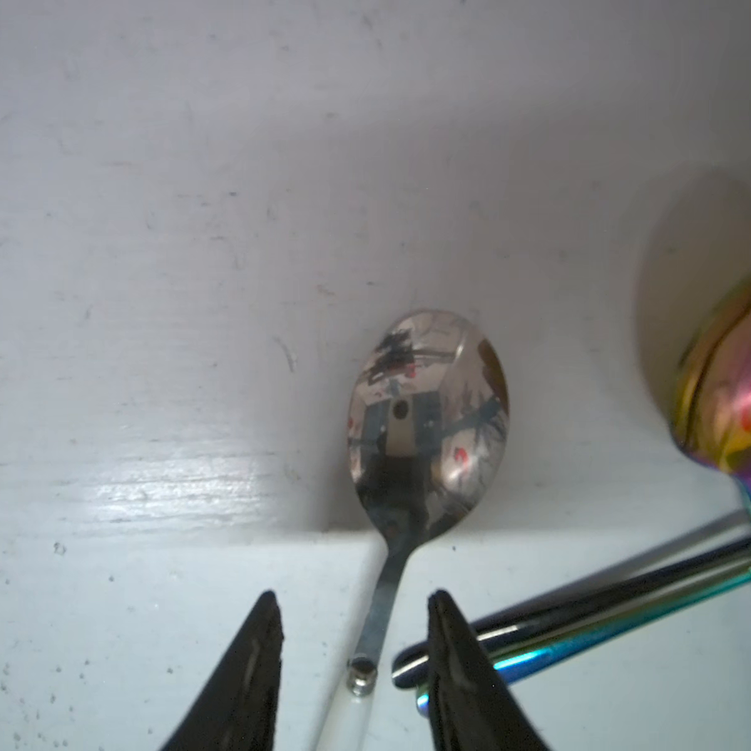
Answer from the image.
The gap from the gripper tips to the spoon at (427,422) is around 4 centimetres.
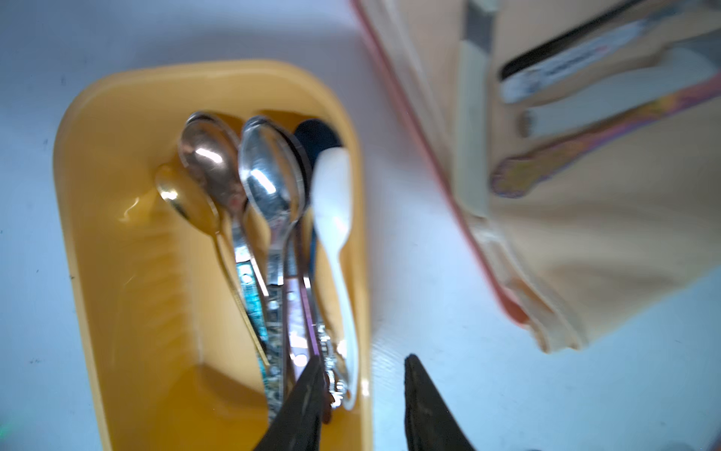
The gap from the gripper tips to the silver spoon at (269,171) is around 11 centimetres.
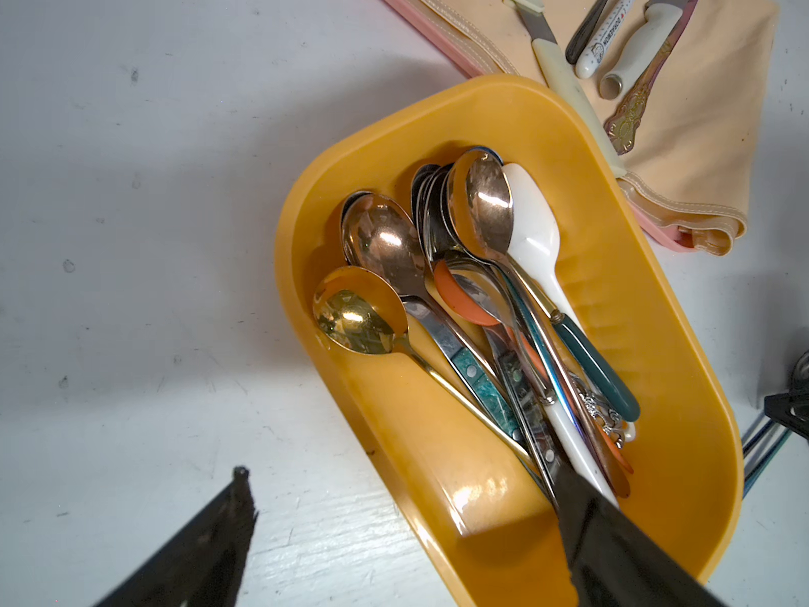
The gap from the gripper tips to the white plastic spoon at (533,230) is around 15 centimetres.
